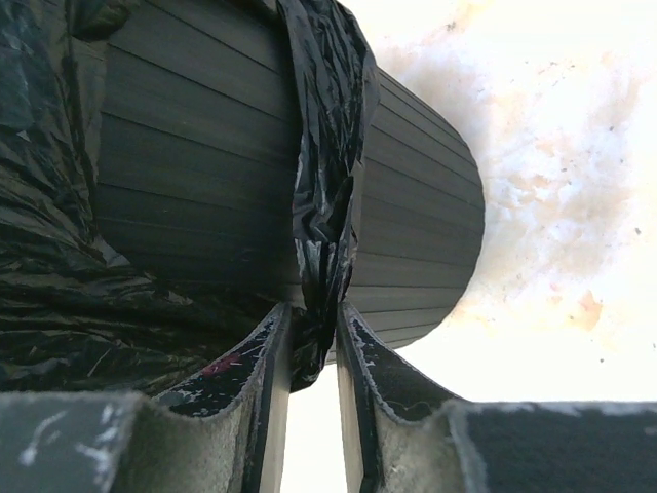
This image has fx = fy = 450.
is the camera less than 6.6 cm away from the spot at pixel (279,302)
=> no
Is the spot at pixel (421,295) further away from the camera than the spot at pixel (128,291)?
=> yes
Estimate the camera's range to the spot at pixel (249,36). Report lengths in centimeters.
=> 12.9
camera to the spot at pixel (514,344) distance pls
Report lengths in centimeters.
=> 24.7
Camera distance of the spot at pixel (119,272), in centimeters?
=> 10.0
What distance is the spot at pixel (27,178) from the camera at, in centimeters?
=> 9.0
Estimate how far the spot at pixel (128,291) lies from the spot at pixel (514,344) in the physical scene. Report lengths in centimeters.
=> 21.4
